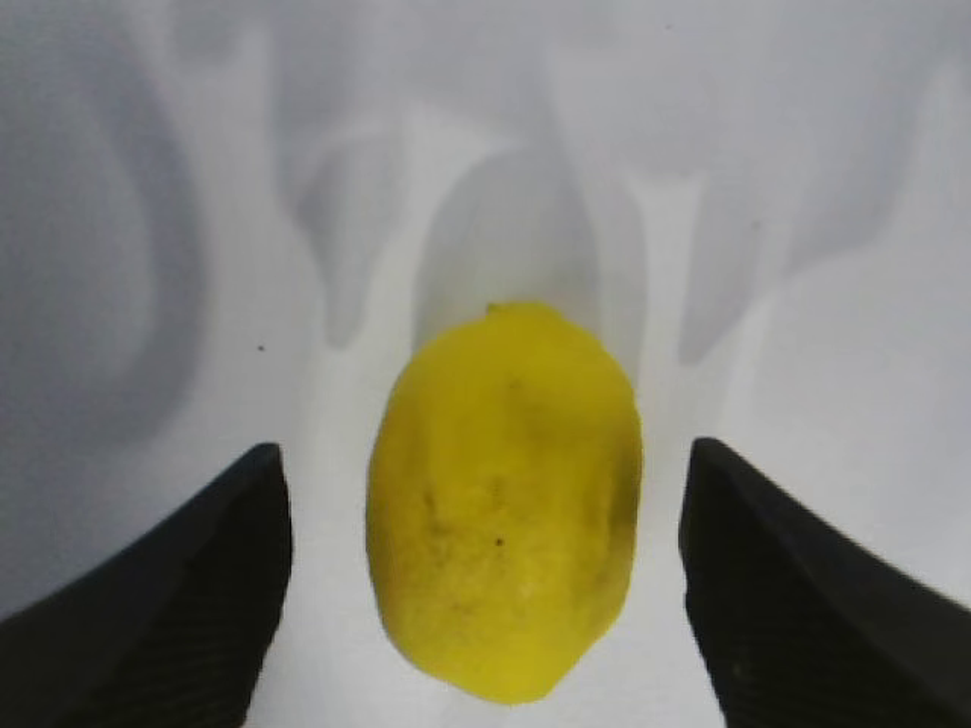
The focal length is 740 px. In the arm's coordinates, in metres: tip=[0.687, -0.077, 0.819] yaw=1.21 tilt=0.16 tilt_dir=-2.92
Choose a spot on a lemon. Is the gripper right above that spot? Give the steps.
Lemon: pixel (504, 501)
Going straight down, the gripper lands at: (481, 492)
Gap right in the picture: about 0.004 m
Gap up in the picture: about 0.006 m
Picture right, in the arm's axes = (cos(yaw), sin(yaw)) = (cos(1.21), sin(1.21)) = (0.353, 0.936)
Picture up, in the arm's axes = (-sin(yaw), cos(yaw)) = (-0.936, 0.353)
Move = gap right * picture right + gap up * picture up = 0.004 * (0.353, 0.936) + 0.006 * (-0.936, 0.353) = (-0.004, 0.006) m
Goal = tip + move = (0.687, -0.077) + (-0.004, 0.006) = (0.683, -0.071) m
Length of the move = sqrt((-0.004)^2 + 0.006^2) = 0.007 m
Lined up (within 0.02 m)? 0.007 < 0.02, so yes
